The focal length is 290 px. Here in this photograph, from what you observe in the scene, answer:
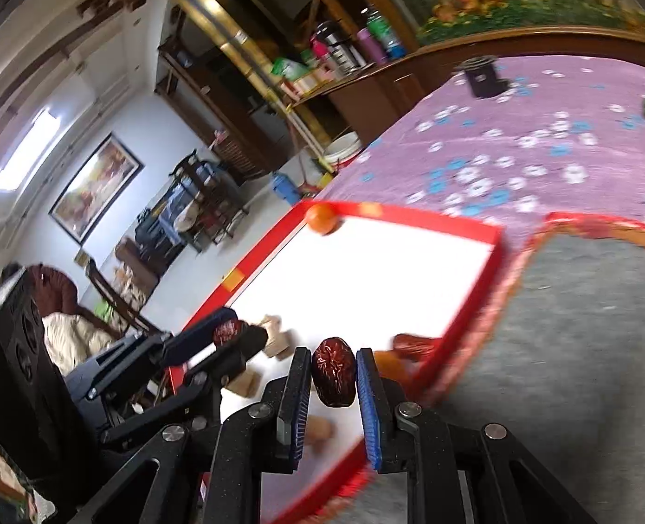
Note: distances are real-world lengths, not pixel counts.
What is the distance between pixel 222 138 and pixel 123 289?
9.032 ft

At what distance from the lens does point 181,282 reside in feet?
10.404

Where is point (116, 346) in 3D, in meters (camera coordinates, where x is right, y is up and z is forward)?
(-0.141, -0.054, 0.151)

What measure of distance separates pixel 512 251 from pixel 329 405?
0.156 metres

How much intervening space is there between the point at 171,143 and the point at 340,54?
13.501 ft

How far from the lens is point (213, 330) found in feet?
0.542

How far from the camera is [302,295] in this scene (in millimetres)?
268

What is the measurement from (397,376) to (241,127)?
3.902 m

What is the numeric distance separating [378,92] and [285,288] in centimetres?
136.3

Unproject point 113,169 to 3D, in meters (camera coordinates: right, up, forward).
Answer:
(-3.594, 1.662, 3.782)

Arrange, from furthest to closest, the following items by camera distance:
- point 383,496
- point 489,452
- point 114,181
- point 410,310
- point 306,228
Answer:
point 114,181, point 306,228, point 410,310, point 383,496, point 489,452

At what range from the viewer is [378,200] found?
31.2 centimetres

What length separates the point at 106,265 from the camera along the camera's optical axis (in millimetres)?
3693

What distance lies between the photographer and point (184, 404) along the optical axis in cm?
10.5

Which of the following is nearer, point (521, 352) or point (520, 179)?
point (521, 352)

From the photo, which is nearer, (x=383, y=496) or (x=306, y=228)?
(x=383, y=496)

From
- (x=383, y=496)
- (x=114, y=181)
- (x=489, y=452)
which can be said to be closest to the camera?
(x=489, y=452)

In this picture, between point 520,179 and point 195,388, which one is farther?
point 520,179

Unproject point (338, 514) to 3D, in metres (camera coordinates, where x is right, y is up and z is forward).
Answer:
(0.008, -0.139, 0.112)

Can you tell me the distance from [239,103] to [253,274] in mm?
3788

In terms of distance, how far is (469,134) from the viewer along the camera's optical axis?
29.8 cm

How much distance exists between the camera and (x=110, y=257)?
12.270 ft

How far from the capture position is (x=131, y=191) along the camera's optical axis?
13.240ft
